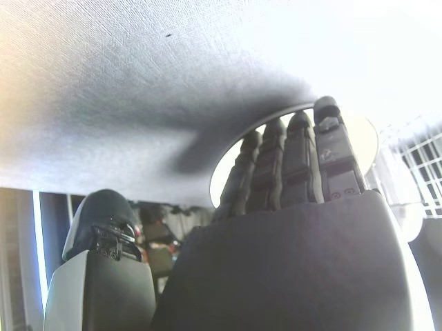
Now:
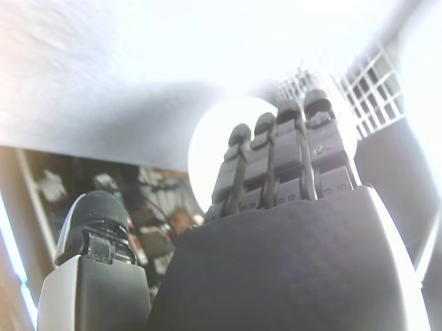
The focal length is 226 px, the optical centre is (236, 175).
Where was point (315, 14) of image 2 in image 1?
[411, 107]
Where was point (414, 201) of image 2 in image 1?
out of view
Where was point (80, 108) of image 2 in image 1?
[157, 170]
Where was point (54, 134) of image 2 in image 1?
[122, 186]
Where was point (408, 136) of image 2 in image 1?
out of view
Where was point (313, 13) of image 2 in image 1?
[410, 106]
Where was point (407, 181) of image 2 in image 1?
out of view
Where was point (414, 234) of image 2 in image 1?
out of view
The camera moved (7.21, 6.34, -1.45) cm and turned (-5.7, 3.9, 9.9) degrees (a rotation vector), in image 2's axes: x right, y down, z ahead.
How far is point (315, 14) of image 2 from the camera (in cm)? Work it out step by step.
In image 1: (411, 107)
Lens distortion: small
With the camera's turn undone = (411, 107) rotated by (5.7, -3.9, -9.9) degrees = (378, 58)
Disparity in x = 378 - 315 = 63 px
Pixels from centre = 378 - 236 = 142 px
Depth = (focal length * move right - pixels from centre * move ahead) / disparity = (226 * 7.21 - 142 * (-1.45)) / 63 = (1629.46 - (-205.9)) / 63 = 1835.36 / 63 = 29.1 cm
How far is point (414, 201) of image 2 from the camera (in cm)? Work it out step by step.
In image 1: out of view, so can't triangulate
Estimated depth ≈ 63.2 cm
